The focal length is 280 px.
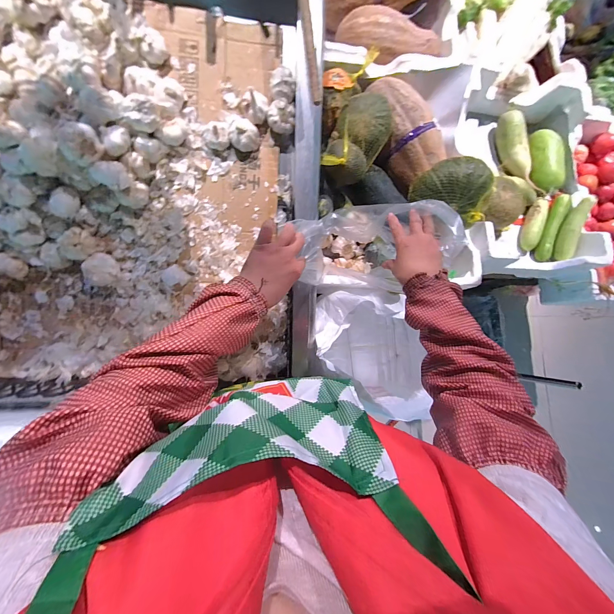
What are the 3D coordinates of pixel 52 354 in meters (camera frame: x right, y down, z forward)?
(-0.509, 0.095, 0.556)

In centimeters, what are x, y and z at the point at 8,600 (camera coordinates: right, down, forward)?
(-15.2, 14.9, 14.2)

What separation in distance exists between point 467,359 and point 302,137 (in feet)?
1.635

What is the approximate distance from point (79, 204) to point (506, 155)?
1.159m

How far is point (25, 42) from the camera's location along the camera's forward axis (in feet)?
1.648

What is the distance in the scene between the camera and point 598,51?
1.094m

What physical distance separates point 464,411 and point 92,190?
0.709m

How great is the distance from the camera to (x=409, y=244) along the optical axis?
0.461 meters

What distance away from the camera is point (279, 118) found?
562mm

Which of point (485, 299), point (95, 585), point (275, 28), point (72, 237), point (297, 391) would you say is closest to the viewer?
point (95, 585)

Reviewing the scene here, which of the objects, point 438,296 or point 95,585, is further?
point 438,296

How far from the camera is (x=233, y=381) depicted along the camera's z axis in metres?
0.574

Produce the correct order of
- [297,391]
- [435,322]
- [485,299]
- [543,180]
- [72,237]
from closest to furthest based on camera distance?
[297,391], [435,322], [72,237], [543,180], [485,299]

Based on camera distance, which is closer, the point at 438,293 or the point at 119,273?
the point at 438,293

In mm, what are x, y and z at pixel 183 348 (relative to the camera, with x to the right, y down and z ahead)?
(-131, 44, 295)

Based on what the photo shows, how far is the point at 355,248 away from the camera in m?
0.699

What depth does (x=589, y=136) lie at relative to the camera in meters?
0.952

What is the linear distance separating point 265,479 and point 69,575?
4.17 inches

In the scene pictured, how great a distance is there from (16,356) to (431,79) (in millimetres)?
1195

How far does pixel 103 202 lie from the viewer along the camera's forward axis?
0.545m

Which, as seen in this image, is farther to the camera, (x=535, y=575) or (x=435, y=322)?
(x=435, y=322)

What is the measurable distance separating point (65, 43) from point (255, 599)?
81.2 cm

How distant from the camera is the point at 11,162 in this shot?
471mm
